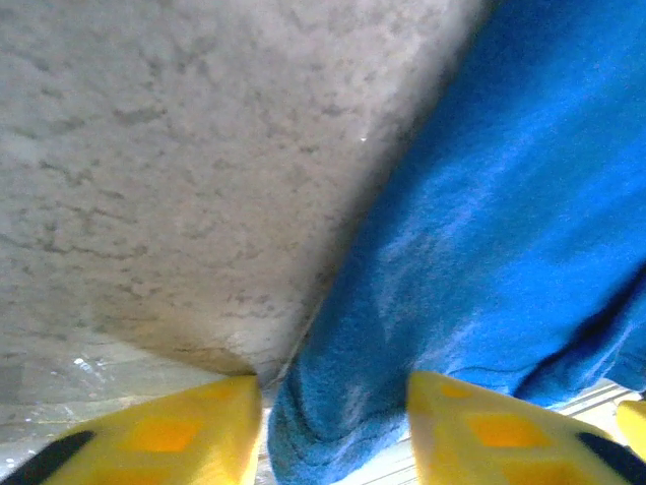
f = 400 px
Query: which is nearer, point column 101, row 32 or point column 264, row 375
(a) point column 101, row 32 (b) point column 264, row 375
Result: (a)
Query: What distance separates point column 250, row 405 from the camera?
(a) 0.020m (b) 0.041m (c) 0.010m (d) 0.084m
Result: (d)
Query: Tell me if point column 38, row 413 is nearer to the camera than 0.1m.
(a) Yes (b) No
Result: (a)
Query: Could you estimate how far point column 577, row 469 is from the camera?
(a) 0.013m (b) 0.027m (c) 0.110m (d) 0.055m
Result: (d)
